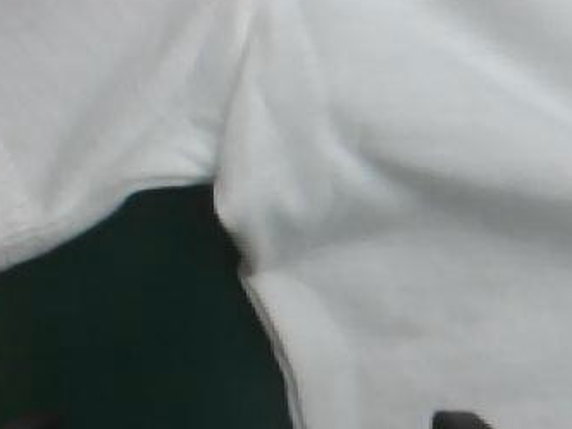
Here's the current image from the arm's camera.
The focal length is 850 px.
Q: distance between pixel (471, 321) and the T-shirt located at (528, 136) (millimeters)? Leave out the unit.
41
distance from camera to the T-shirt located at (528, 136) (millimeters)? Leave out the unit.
178
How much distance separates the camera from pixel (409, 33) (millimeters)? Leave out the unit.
176
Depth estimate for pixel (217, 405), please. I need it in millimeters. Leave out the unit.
187
